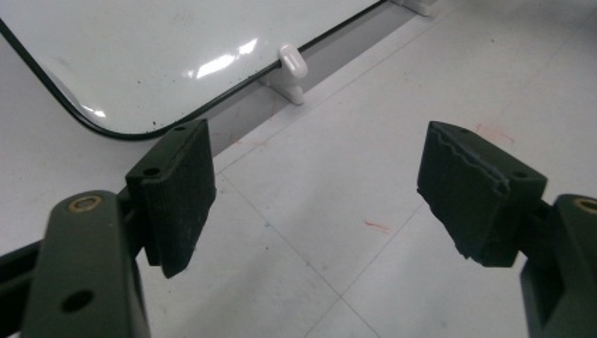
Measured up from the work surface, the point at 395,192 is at 0 mm.
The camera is 150 mm above the work surface.
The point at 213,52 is 46 mm above the work surface.
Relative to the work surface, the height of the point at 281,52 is 36 mm.
